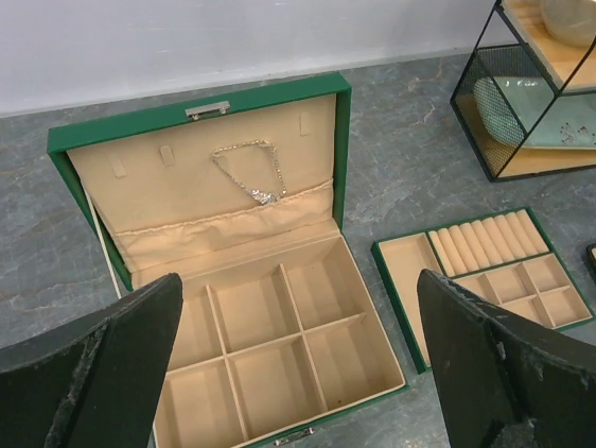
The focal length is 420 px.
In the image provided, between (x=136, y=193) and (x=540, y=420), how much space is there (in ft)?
1.126

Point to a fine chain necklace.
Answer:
[252,170]

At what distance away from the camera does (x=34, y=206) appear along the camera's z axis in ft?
1.689

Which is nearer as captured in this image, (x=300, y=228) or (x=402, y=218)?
(x=300, y=228)

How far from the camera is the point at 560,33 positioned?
1.479 ft

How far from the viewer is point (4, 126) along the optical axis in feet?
1.887

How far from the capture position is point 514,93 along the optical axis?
0.525m

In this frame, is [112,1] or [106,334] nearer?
[106,334]

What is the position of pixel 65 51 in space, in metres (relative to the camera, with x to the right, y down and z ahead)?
(-0.307, -0.227, 0.550)

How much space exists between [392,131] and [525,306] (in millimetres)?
294

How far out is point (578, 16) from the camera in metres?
0.421

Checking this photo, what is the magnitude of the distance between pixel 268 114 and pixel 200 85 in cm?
34.3

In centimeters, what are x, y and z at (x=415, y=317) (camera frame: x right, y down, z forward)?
(13.2, 10.5, 46.3)

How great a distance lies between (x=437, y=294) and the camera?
0.127 m

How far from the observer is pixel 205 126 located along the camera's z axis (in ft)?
1.089

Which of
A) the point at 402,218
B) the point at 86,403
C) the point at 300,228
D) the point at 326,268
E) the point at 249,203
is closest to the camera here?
the point at 86,403

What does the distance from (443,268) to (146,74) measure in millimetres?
492

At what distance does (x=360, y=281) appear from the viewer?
427 millimetres
